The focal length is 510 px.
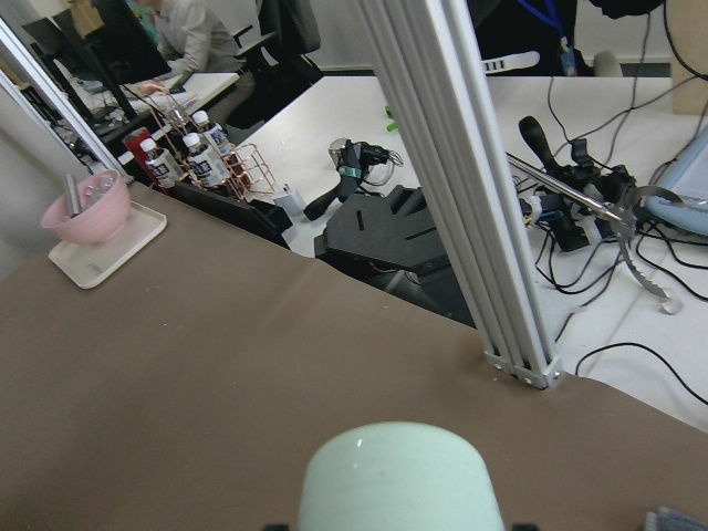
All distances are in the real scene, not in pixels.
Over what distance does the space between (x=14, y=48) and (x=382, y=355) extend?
1119mm

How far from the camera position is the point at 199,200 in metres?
1.054

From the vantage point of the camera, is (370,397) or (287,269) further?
(287,269)

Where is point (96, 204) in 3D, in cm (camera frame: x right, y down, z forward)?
(-53.8, -12.4, 106.3)

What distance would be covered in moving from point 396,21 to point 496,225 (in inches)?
6.02

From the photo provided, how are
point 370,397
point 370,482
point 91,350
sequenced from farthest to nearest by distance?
point 91,350, point 370,397, point 370,482

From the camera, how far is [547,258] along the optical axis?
2.412 ft

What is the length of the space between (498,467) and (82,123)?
1.246 metres

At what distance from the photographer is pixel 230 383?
2.176 ft

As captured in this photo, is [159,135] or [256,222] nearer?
[256,222]

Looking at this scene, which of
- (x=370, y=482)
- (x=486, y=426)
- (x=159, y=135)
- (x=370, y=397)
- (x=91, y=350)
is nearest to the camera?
(x=370, y=482)

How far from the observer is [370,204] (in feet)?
2.620

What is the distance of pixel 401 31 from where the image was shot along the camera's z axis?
0.299 meters

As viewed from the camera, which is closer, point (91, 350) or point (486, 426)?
point (486, 426)

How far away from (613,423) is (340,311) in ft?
1.140

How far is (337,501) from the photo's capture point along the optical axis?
0.421ft

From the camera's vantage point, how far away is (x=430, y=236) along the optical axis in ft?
2.243

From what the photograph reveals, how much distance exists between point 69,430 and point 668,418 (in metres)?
0.740

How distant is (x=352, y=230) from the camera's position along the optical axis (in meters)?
0.765

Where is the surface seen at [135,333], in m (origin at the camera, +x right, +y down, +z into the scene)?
(-0.359, 0.114, 0.836)

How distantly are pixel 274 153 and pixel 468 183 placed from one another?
43.36 inches

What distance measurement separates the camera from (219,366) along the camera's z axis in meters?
0.695

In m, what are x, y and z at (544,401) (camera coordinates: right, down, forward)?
(0.176, 0.128, 0.475)
